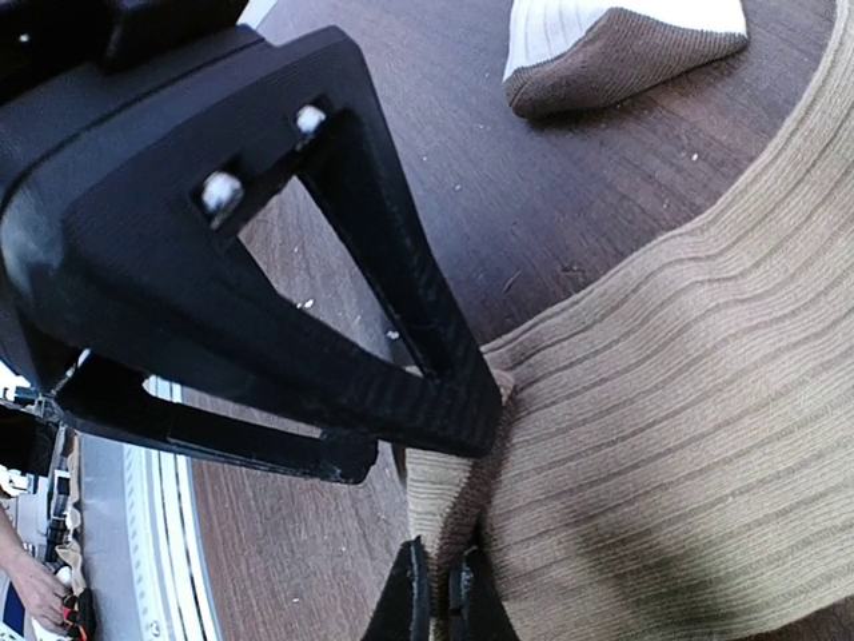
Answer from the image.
Query: Is the tan-brown ribbed sock @ (671, 501) right of the gripper or left of it?
Result: right
Query: In the wrist-mounted camera's frame, is an up or a down shift needed to point at the tan-brown ribbed sock @ (671, 501)?
Result: up
Query: What distance separates the tan-brown ribbed sock @ (671, 501) from the camera in metres?
Result: approximately 0.069 metres
